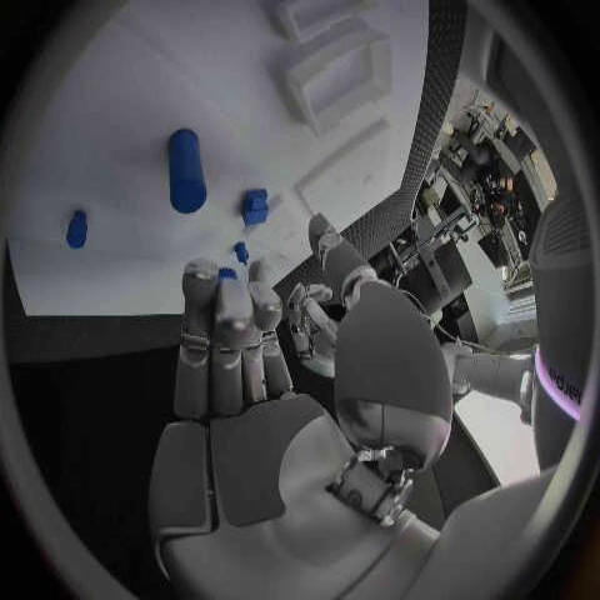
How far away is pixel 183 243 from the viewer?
132mm

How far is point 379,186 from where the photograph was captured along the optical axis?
0.214 meters

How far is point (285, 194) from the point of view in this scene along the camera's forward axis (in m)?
0.154

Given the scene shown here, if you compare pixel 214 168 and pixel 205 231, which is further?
pixel 205 231

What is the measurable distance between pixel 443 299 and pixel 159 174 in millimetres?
1355

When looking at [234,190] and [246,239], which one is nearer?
[234,190]

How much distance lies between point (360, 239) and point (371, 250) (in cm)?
18.8

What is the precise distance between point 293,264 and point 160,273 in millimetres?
219

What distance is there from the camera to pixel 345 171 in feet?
0.510

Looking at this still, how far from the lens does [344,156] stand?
0.136m

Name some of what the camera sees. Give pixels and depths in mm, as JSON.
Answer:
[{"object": "cylinder", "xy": [186, 169], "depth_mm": 53}, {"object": "small block", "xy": [255, 206], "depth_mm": 133}]

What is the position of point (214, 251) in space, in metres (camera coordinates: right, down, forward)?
(-0.088, -0.042, 0.169)

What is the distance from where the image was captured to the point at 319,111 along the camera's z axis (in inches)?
3.61

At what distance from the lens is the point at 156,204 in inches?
3.33

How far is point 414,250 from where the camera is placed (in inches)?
38.99

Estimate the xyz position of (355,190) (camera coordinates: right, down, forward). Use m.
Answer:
(0.080, -0.116, 0.197)

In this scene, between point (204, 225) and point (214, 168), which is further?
point (204, 225)

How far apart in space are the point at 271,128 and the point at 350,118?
6.9 cm
